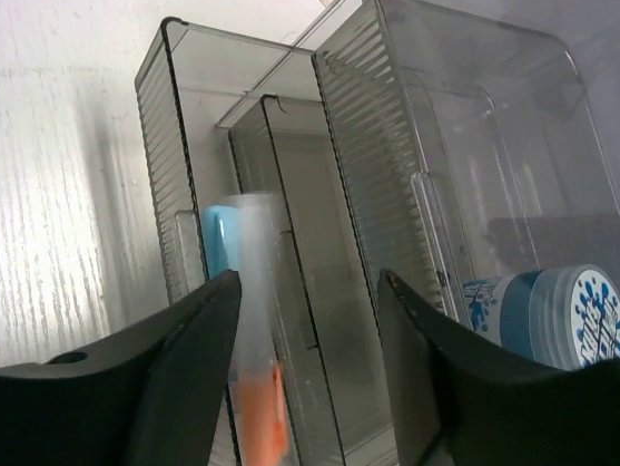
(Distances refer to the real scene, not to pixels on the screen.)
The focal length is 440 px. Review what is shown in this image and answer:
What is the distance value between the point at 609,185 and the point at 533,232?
0.183 ft

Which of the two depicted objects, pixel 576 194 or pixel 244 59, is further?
pixel 576 194

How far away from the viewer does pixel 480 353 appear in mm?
80

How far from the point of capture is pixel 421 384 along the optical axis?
0.088 metres

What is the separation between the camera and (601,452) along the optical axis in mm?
36

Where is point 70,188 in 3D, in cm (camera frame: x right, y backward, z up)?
(-13.5, -24.9, 2.5)

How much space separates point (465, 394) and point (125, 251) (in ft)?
0.776

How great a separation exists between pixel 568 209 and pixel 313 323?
0.623 feet

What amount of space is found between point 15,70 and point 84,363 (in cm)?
24.1

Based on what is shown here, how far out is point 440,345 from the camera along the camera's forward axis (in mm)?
84

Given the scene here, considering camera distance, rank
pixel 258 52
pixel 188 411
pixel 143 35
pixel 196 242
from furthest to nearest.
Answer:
pixel 143 35 → pixel 258 52 → pixel 196 242 → pixel 188 411

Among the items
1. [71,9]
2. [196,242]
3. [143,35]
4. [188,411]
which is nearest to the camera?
[188,411]

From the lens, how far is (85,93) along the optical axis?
0.868 feet

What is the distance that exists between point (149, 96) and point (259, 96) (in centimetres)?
7.7

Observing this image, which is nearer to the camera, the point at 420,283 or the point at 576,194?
the point at 420,283

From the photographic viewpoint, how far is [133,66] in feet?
0.936

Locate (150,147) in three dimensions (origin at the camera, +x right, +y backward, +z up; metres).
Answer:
(-0.077, -0.214, 0.041)

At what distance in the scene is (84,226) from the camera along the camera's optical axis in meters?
0.248

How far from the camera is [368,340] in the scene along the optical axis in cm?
32.9

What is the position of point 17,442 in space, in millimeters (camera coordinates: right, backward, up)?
(-34, -51, -24)

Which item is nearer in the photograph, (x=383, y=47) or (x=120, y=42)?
(x=383, y=47)

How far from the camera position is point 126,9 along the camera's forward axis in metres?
0.292

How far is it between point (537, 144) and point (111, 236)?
0.932 ft
